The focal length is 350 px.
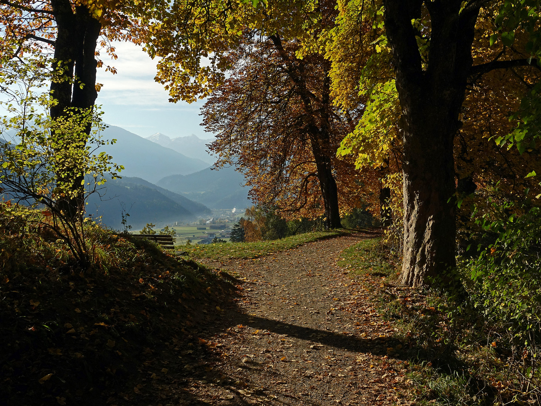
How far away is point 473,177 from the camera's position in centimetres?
1128

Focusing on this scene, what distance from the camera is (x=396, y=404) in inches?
153

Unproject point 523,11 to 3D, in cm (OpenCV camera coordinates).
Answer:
(234, -177, 318)

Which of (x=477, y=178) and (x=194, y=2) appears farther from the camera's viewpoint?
(x=477, y=178)

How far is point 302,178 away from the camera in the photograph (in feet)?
64.9

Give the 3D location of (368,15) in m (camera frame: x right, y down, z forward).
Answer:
(2.18, -4.14, 7.67)

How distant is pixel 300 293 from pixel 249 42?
1188cm

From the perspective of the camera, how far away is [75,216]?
19.7 feet

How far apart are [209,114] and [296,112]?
13.4 feet

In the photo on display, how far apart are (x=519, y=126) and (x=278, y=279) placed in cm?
701

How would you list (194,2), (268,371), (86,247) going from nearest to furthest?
(268,371)
(86,247)
(194,2)

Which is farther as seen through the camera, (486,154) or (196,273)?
(486,154)

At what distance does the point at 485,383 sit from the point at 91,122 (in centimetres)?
672

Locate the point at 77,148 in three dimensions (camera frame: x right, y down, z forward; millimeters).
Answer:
(-3032, -861, 5557)

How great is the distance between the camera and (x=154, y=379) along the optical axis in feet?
13.5

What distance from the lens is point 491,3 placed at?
7443mm

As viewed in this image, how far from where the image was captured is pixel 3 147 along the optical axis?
465 centimetres

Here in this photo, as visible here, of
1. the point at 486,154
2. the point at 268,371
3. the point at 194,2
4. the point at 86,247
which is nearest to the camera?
the point at 268,371

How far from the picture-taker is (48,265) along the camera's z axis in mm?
4942

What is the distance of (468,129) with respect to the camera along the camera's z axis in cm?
947

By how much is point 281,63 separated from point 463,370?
1374 centimetres

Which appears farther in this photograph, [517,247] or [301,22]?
[301,22]

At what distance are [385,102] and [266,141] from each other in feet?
30.3
